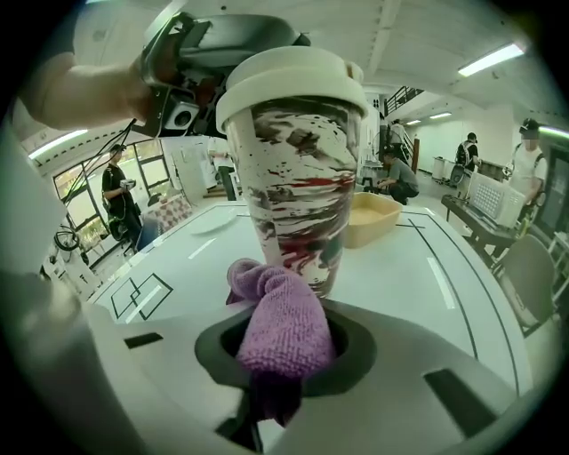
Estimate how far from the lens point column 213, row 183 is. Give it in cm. Roughly 502.3 cm.
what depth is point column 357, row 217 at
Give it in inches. The camera is 11.9 in from point column 357, row 217.
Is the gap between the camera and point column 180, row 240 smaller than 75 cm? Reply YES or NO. YES
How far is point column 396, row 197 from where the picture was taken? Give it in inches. Looks like 76.0 in.
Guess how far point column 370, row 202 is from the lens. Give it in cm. 30.2 cm from the camera.
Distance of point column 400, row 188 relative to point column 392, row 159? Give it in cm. Estimated: 50.5 cm.
